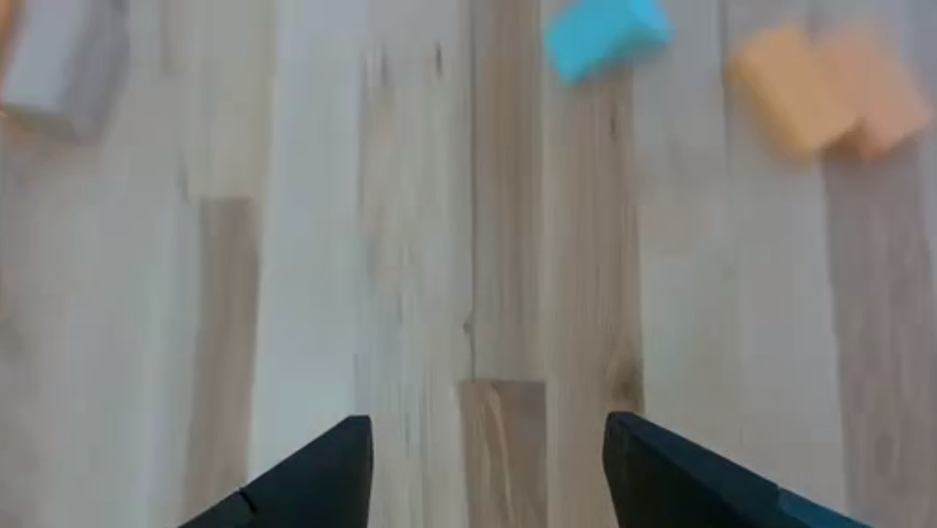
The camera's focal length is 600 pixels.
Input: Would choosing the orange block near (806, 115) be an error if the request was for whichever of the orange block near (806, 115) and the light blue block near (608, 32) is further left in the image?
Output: Yes
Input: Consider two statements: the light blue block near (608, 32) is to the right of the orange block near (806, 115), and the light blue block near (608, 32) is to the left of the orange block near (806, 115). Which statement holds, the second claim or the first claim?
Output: The second claim
